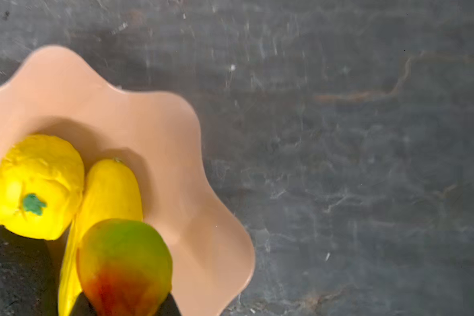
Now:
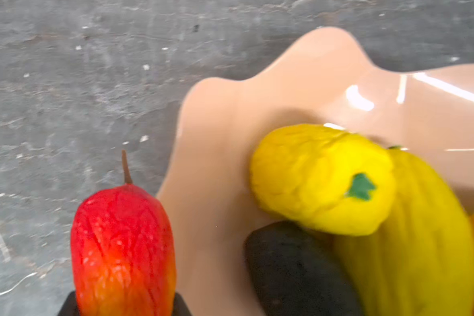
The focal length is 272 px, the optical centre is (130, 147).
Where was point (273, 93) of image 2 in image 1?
[20, 102]
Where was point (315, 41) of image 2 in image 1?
[47, 57]
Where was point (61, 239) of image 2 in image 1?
out of view
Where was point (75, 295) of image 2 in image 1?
on the gripper
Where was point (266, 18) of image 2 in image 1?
[78, 10]
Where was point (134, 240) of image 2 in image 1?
moved
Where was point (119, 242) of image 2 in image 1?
moved
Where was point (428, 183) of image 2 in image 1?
[111, 197]
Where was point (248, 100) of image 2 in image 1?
out of view
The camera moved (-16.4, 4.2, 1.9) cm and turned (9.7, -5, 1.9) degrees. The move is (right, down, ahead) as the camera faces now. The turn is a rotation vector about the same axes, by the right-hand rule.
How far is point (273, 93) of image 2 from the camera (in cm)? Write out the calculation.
Same point in image 1: (20, 102)
Lens distortion: small
Without the rotation = (20, 102) rotated by (-9.7, 5, -1.9) degrees = (47, 152)
Disparity in x = 47 - 273 = -226 px
Pixels from centre = 47 - 130 = -83 px
Depth = (focal length × move right - pixels from centre × move ahead) / disparity = (272 × (-16.4) - (-83) × 1.9) / (-226) = (-4460.8 - (-157.7)) / (-226) = -4303.1 / (-226) = 19.0 cm
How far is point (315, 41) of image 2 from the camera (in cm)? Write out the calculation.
Same point in image 1: (47, 57)
Lens distortion: small, but non-square pixels can throw off triangulation
Depth ≈ 18.1 cm
